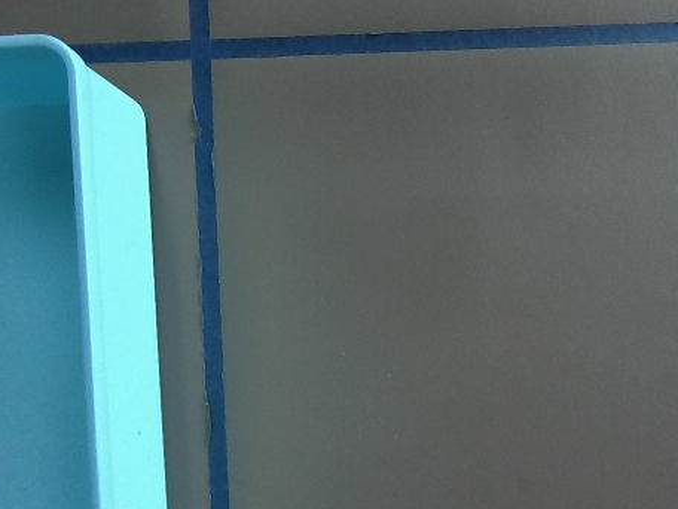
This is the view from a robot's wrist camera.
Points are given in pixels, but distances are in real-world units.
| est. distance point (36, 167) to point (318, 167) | 144 mm. |
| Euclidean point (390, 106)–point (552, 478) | 217 mm. |
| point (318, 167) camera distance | 362 mm. |
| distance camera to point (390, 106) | 357 mm. |
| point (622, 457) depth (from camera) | 368 mm. |
